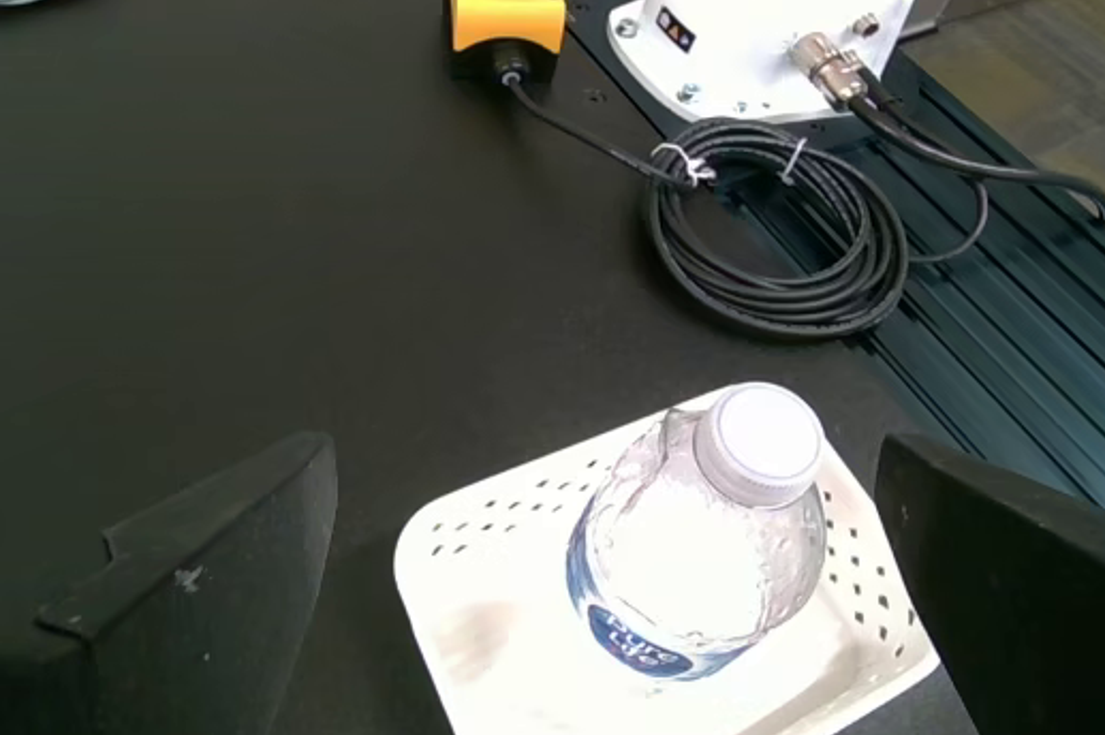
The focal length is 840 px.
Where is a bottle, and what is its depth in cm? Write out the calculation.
Pixel: (702, 537)
Endpoints: (631, 448), (792, 617)
Size in pixels = √((792 - 631)² + (617 - 448)²) = 233 px
True size ≈ 6.1 cm
Depth = focal length · true size / size in pixels = 840 · 6.1 / 233 = 22.0 cm
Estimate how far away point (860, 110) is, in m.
0.522
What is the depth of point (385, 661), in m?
0.335
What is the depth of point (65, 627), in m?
0.057
